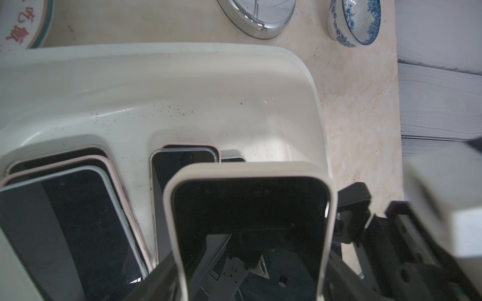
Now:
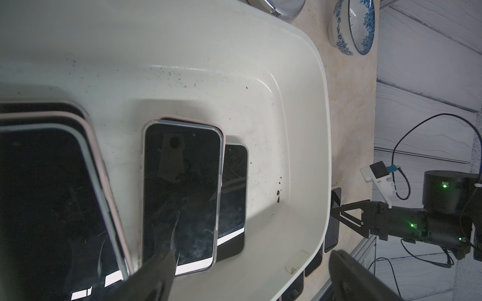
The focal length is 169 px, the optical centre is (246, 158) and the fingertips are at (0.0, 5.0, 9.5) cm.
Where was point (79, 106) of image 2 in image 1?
[102, 148]
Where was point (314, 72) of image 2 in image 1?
[300, 80]
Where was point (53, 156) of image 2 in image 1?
[86, 189]
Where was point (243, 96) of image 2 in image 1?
[238, 112]
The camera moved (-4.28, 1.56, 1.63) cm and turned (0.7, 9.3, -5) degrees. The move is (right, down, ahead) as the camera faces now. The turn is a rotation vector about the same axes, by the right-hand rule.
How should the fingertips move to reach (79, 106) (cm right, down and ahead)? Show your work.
Match in image 1: (102, 148)
Lens distortion: small
Without the rotation = (102, 148) rotated by (-0.7, -9.3, 5) degrees = (48, 132)
Shift in x = 48 - 79 = -31 px
Pixels from centre = 48 - 246 = -198 px
Depth = (focal length * move right - pixels from centre * move ahead) / shift = (169 * (-4.28) - (-198) * 1.63) / (-31) = (-723.32 - (-322.74)) / (-31) = -400.58 / (-31) = 12.9 cm
Right of the camera ≈ -12.8 cm
Down from the camera ≈ -3.7 cm
Offset = (right, down, depth) - fingertips = (-12.8, -3.7, 12.9) - (0.0, 5.0, 9.5) = (-12.8, -8.7, 3.4) cm
Between the fingers? no
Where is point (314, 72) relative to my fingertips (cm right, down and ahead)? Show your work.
Match in image 1: (300, 80)
Lens distortion: small
Without the rotation = (300, 80) rotated by (-0.7, -9.3, 5) degrees = (277, 89)
Shift in x = 277 - 314 = -37 px
Pixels from centre = 277 - 246 = 31 px
Depth = (focal length * move right - pixels from centre * move ahead) / shift = (169 * (-4.28) - 31 * 1.63) / (-37) = (-723.32 - 50.53) / (-37) = -773.85 / (-37) = 20.9 cm
Right of the camera ≈ 8.4 cm
Down from the camera ≈ -10.0 cm
Offset = (right, down, depth) - fingertips = (8.4, -10.0, 20.9) - (0.0, 5.0, 9.5) = (8.4, -15.0, 11.4) cm
Between the fingers? no
